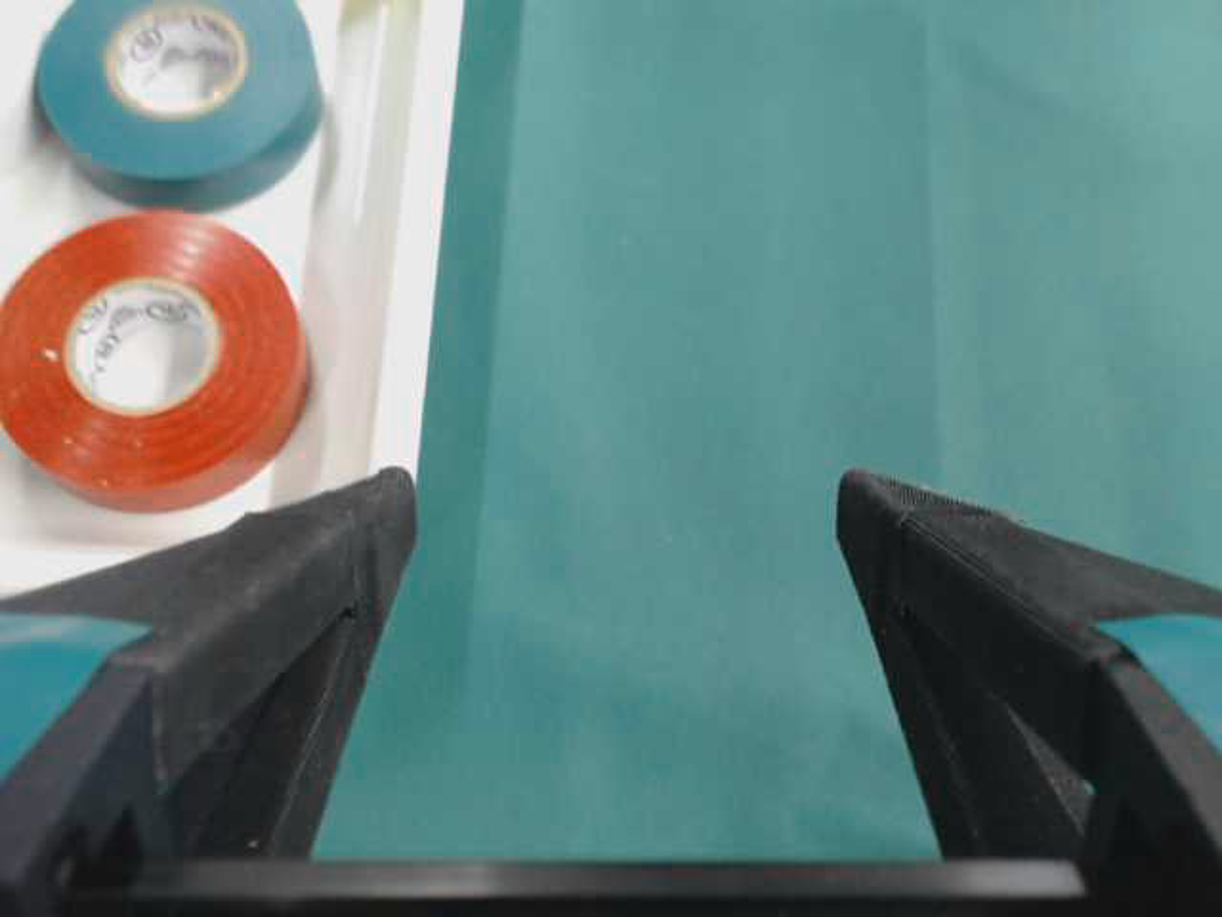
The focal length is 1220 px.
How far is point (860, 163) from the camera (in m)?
0.35
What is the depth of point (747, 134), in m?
0.35
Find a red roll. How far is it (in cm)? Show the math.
Position in the image: (128, 277)
Endpoints: (154, 213), (154, 511)
Size in the image = 511 - 213 = 298 px
Actual size ~ 7.7 cm
Depth = focal length * actual size / size in the image = 1220 * 7.7 / 298 = 31.5 cm
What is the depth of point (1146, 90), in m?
0.36
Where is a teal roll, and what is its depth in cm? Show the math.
Position in the image: (184, 106)
Endpoints: (42, 105), (321, 105)
Size in the image = 321 - 42 = 279 px
Actual size ~ 7.3 cm
Depth = focal length * actual size / size in the image = 1220 * 7.3 / 279 = 31.9 cm
